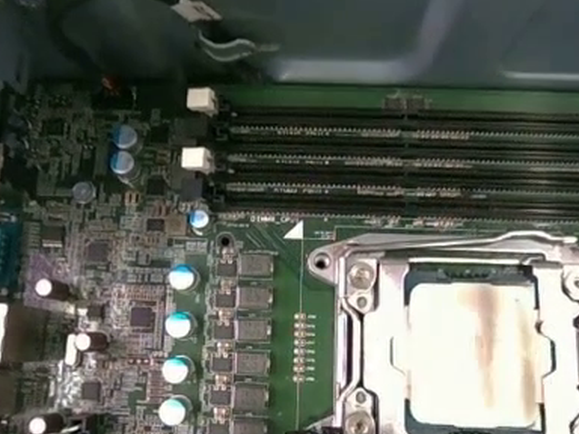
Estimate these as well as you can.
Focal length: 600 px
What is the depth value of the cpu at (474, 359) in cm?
18.3 cm
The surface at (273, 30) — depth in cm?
18.7 cm
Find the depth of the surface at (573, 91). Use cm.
21.0 cm
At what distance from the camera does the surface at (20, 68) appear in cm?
17.0 cm
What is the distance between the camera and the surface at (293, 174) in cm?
20.3 cm
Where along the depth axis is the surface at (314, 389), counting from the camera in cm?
18.9 cm
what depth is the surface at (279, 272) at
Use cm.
19.7 cm
